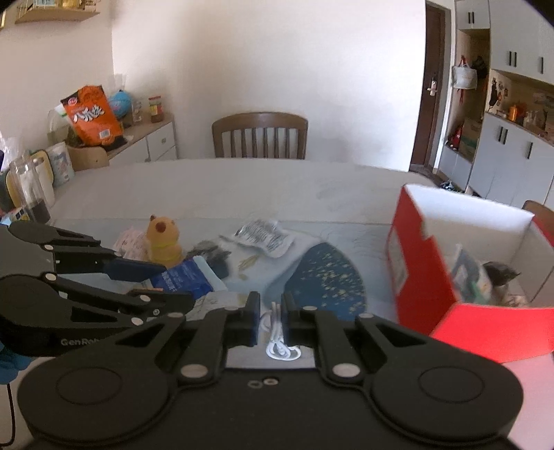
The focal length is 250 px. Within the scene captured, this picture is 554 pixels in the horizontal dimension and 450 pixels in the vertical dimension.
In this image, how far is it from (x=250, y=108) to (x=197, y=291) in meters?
1.162

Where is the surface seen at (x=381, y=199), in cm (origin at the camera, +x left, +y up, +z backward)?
(-22.8, 7.7, -49.6)

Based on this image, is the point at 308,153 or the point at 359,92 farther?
the point at 308,153

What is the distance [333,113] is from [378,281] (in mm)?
1062

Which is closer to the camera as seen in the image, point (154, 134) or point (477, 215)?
point (477, 215)

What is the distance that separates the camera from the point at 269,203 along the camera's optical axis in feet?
1.562

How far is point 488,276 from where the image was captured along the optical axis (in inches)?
10.73

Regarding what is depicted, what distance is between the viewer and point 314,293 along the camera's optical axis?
301mm

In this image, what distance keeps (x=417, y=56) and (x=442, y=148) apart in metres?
1.988

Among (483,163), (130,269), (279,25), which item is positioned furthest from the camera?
(483,163)

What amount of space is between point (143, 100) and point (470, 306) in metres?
1.482

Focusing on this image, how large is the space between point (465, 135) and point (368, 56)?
1844mm

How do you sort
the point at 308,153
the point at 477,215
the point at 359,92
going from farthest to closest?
the point at 308,153 → the point at 359,92 → the point at 477,215

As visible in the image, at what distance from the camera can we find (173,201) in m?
0.485

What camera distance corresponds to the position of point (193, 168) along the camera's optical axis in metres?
0.622

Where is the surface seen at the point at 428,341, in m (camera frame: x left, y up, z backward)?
(-0.047, -0.032, -0.063)

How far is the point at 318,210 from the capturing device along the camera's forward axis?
1.490ft

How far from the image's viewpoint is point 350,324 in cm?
9.0

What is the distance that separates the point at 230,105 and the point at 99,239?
39.03 inches

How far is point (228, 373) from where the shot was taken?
55mm

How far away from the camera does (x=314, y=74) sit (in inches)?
40.20

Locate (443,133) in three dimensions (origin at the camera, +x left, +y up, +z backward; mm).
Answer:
(-1970, 1188, -2308)

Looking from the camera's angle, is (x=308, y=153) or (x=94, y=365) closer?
(x=94, y=365)
